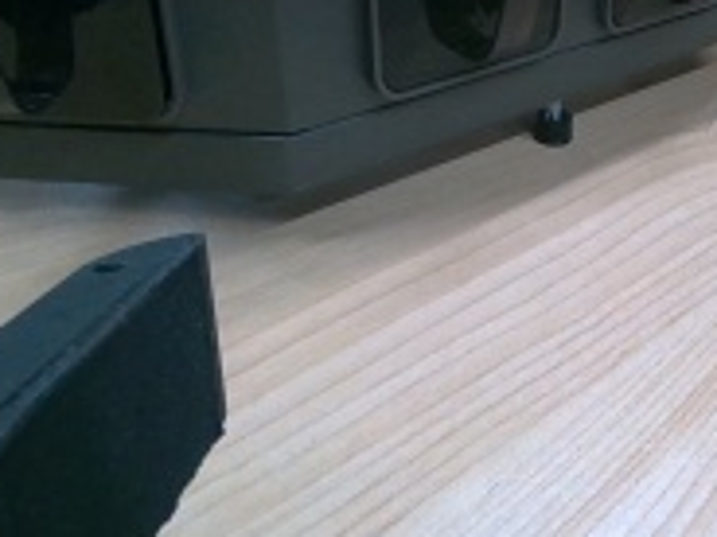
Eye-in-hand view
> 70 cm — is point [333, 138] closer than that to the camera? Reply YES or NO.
YES
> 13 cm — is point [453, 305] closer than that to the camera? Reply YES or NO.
NO
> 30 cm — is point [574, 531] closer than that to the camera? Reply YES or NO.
YES
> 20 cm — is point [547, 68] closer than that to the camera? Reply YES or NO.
NO
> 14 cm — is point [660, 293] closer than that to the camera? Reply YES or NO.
NO
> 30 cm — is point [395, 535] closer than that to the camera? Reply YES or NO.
YES
